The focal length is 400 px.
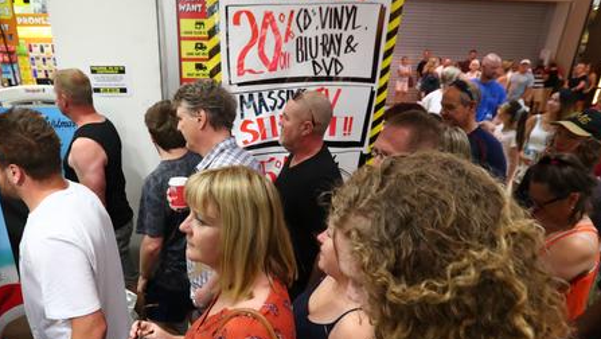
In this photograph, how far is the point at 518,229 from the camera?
0.86 metres

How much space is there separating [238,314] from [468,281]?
0.65 m

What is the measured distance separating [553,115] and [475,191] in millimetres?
4415

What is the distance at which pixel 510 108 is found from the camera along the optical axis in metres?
5.59

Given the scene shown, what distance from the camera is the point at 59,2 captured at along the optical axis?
9.89 feet

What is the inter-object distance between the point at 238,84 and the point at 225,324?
154 cm

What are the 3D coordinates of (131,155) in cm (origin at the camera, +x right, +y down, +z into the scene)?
(-158, -13, 359)

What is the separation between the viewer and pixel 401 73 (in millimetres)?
10834

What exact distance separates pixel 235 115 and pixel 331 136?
25.8 inches

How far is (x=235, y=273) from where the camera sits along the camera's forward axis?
1343mm

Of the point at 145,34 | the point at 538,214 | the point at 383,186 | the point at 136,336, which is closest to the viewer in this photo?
the point at 383,186

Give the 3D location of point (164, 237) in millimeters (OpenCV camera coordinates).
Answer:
(-880, 437, 2482)

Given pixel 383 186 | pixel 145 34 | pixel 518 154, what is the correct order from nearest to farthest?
pixel 383 186, pixel 145 34, pixel 518 154

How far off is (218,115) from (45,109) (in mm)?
2132

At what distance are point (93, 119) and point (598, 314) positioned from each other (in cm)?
318

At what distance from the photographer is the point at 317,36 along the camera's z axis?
7.82ft

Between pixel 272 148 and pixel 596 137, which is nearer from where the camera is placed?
pixel 272 148

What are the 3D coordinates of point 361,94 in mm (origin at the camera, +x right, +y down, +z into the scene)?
(362, -461, 2619)

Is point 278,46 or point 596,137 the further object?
point 596,137

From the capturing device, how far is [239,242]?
1.37 meters

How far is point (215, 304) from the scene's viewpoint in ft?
4.49

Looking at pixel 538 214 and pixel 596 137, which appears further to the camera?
pixel 596 137

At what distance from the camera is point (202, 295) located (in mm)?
1962
